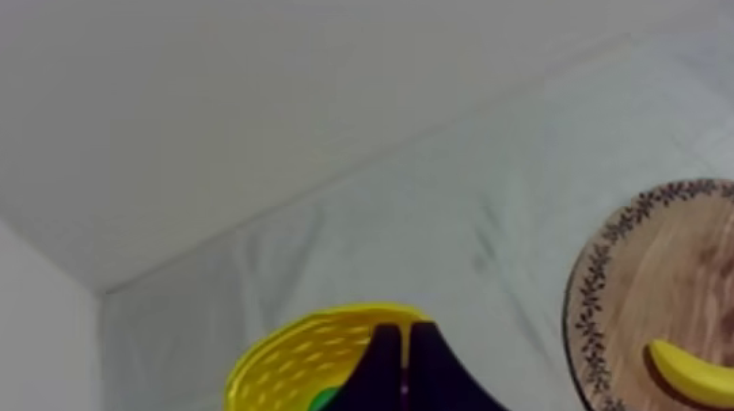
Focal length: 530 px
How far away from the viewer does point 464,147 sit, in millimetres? 667
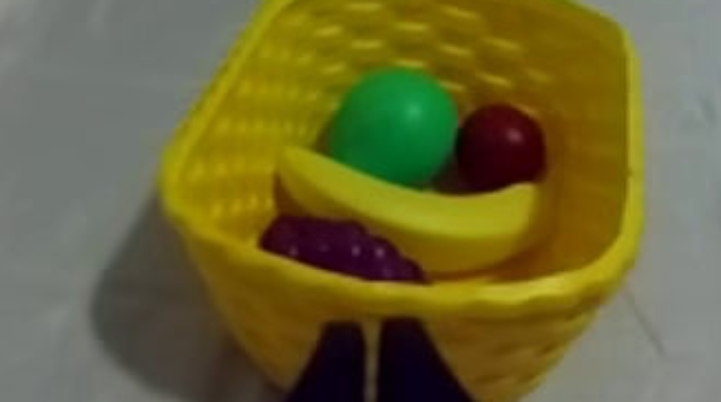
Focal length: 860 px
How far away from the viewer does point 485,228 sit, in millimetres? 418
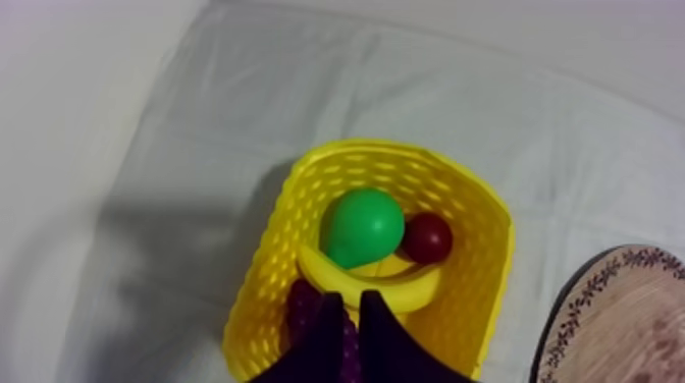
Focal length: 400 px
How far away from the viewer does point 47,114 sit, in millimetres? 299
